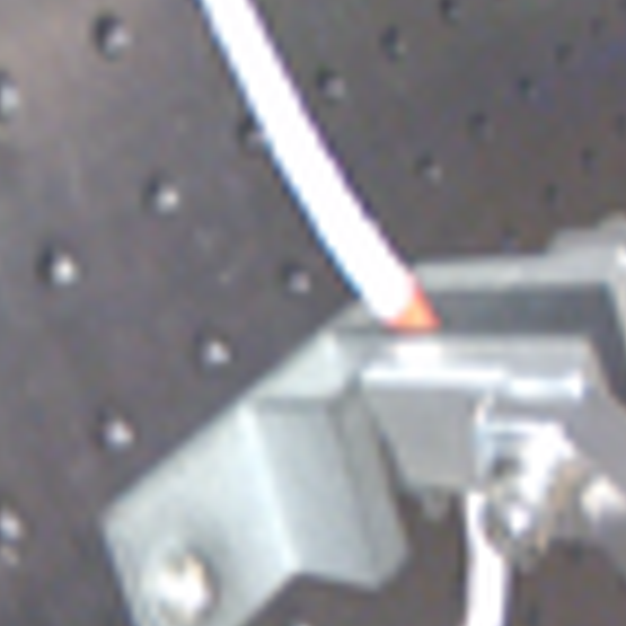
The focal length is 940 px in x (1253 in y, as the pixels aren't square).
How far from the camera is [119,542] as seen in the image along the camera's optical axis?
0.160 meters

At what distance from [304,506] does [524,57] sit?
12.7 cm

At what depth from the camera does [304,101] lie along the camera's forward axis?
0.647 ft

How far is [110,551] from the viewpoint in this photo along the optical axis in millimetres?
161

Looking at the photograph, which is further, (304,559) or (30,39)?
(304,559)

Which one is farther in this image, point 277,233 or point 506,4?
point 506,4

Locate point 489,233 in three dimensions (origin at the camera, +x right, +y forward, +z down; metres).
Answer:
(0.045, 0.239, -0.015)

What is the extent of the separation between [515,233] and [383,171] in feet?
0.172

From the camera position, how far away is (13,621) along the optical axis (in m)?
0.148

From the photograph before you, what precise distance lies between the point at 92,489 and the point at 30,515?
1.2 cm

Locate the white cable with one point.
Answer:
(277, 92)

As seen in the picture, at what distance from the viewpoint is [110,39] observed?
0.557 ft

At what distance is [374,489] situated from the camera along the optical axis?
0.167 m

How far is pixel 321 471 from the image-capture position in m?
0.169

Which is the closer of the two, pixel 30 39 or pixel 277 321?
pixel 30 39

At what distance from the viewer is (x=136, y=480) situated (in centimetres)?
16.6

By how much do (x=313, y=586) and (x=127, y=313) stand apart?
2.40 inches

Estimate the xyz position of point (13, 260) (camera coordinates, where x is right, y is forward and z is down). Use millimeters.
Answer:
(-50, 151, -7)
